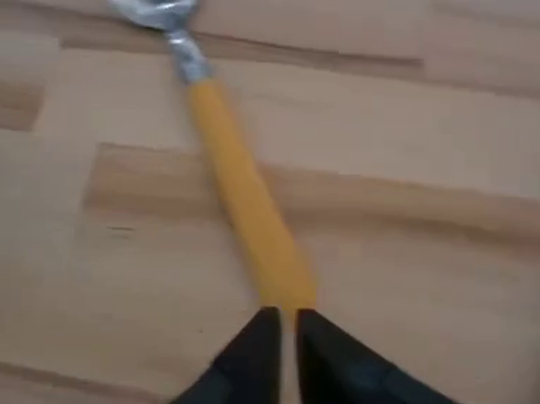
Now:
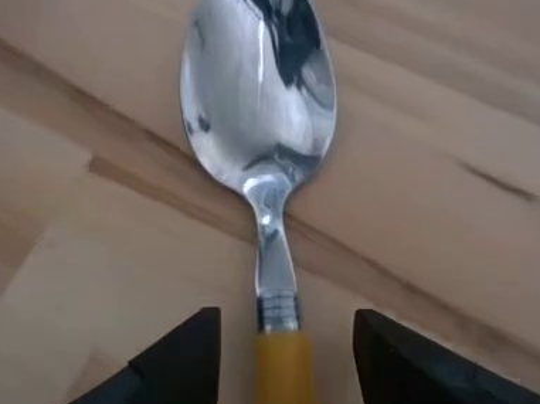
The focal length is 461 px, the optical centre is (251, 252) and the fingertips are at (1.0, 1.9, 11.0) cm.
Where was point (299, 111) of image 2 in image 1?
out of view
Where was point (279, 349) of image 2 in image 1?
[205, 91]
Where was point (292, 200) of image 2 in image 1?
[193, 21]
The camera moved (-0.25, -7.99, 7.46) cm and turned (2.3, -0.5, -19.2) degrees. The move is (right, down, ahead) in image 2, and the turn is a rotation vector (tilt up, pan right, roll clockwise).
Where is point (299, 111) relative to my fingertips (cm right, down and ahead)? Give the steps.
In image 1: out of view, so can't triangulate
Depth by eye: about 12.4 cm
Right of the camera = (x - centre x) * depth / focal length = (299 - 251) * 12.4 / 461 = 1.3 cm
Down from the camera = (y - centre y) * depth / focal length = (111 - 252) * 12.4 / 461 = -3.8 cm
From the fingertips = (right, down, depth) - fingertips = (1.3, -3.8, 12.4) - (1.0, 1.9, 11.0) = (0.3, -5.7, 1.4) cm
If I closed now, would that point be between the fingertips? no
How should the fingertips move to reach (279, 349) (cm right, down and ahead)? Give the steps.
In image 1: (205, 91)
Lens distortion: small
Corrected for the turn = (205, 91) rotated by (-2.3, 0.5, 19.2) degrees = (261, 106)
Shift in y = 106 - 349 = -243 px
Pixels from centre = 106 - 252 = -146 px
Depth = (focal length * move down - pixels from centre * move ahead) / shift = (461 * (-7.99) - (-146) * 7.46) / (-243) = (-3683.39 - (-1089.16)) / (-243) = -2594.23 / (-243) = 10.7 cm
Right of the camera = (x - centre x) * depth / focal length = (279 - 251) * 10.7 / 461 = 0.6 cm
Down from the camera = (y - centre y) * depth / focal length = (349 - 252) * 10.7 / 461 = 2.3 cm
From the fingertips = (right, down, depth) - fingertips = (0.6, 2.3, 10.7) - (1.0, 1.9, 11.0) = (-0.4, 0.4, -0.3) cm
If I closed now, would that point be between the fingertips? yes
